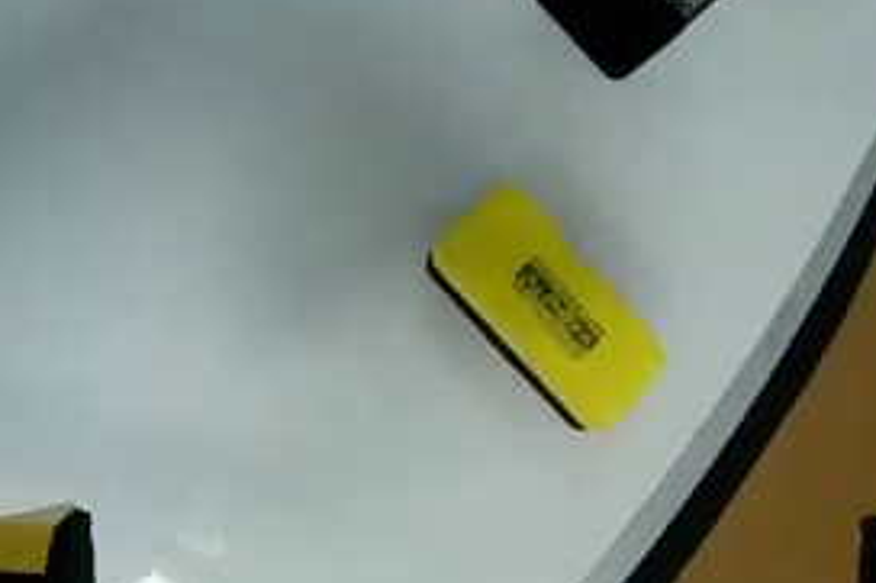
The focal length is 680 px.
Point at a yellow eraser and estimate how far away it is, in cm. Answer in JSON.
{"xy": [558, 320], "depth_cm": 28.1}
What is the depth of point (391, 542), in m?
0.261
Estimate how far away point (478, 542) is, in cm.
27.1
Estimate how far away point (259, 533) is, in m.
0.247
